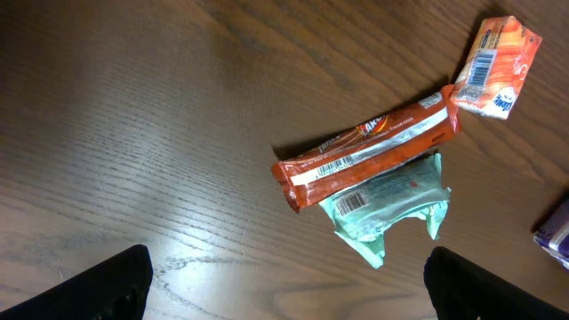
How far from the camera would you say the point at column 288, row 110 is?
That's 239 millimeters.
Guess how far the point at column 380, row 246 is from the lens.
Looks like 246 millimeters.
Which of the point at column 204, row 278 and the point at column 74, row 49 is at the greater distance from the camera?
The point at column 204, row 278, by depth.
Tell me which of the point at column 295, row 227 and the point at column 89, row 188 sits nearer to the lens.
The point at column 89, row 188 is nearer.
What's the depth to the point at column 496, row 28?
It's 230 millimeters away.
